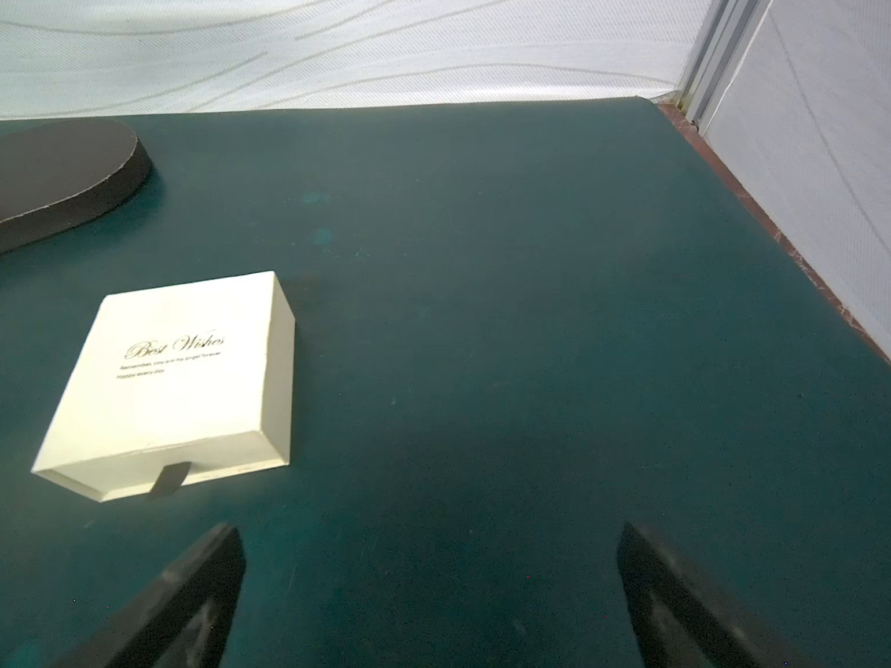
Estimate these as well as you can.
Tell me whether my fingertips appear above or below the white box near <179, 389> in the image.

Below.

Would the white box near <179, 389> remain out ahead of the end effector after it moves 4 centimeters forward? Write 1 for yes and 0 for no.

1

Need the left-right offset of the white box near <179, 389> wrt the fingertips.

Left 10.1 centimeters.

